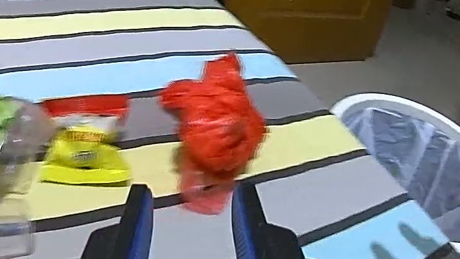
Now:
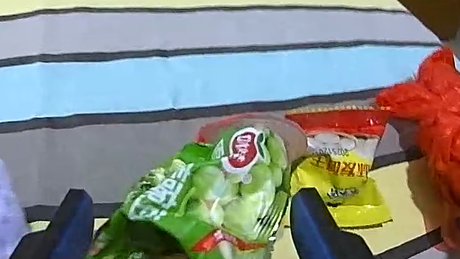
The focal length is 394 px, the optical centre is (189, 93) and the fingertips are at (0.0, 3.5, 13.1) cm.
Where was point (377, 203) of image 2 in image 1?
[123, 168]
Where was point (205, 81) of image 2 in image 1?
[18, 89]
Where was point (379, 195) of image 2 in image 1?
[124, 162]
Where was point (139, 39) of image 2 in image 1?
out of view
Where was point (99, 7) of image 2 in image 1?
out of view
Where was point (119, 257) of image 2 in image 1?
out of view
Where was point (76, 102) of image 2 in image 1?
out of view
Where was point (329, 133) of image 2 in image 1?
[78, 114]
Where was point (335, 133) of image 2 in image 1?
[82, 113]
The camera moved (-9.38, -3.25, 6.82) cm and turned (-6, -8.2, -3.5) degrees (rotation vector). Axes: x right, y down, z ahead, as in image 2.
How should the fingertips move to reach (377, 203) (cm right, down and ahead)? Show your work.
Match in image 1: (123, 168)
Lens distortion: too large to triangulate
Estimated depth ≈ 16.2 cm
Right of the camera ≈ 8.7 cm
Down from the camera ≈ 5.1 cm
Offset = (right, down, depth) - fingertips = (8.7, 5.1, 16.2) - (0.0, 3.5, 13.1) = (8.7, 1.6, 3.1) cm
Is that point where the fingertips would close? no
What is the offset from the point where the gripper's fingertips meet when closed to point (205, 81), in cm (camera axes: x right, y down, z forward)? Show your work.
Match in image 1: (18, 89)
Lens distortion: too large to triangulate
Estimated depth ≈ 22.0 cm
Right of the camera = (x - centre x) × depth / focal length = (205 - 189) × 22.0 / 394 = 0.9 cm
Down from the camera = (y - centre y) × depth / focal length = (81 - 93) × 22.0 / 394 = -0.7 cm
Offset = (right, down, depth) - fingertips = (0.9, -0.7, 22.0) - (0.0, 3.5, 13.1) = (0.9, -4.2, 8.9) cm
Is that point where the fingertips would close? no
